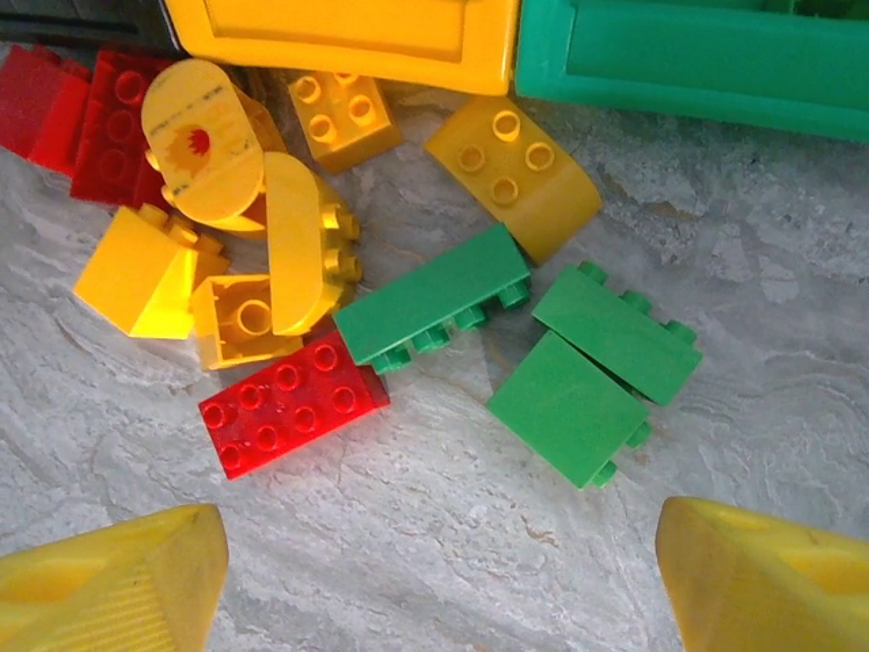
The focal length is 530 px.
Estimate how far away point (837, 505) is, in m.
0.171
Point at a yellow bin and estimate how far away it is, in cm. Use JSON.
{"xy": [355, 34], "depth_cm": 17.2}
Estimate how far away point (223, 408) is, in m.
0.191
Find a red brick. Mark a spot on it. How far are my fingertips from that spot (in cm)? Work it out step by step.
Where the fingertips would meet: pixel (442, 527), depth ≈ 9.3 cm
Red brick: pixel (291, 402), depth ≈ 19.1 cm
Forward = object depth - fingertip depth = 19.1 - 9.3 = 9.8 cm
Right of the fingertips ≈ -5.3 cm
Down from the fingertips ≈ -0.8 cm
Total distance = √(forward² + right² + down²) = √(9.8² + (-5.3)² + (-0.8)²) = 11.2 cm
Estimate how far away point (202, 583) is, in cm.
8.6
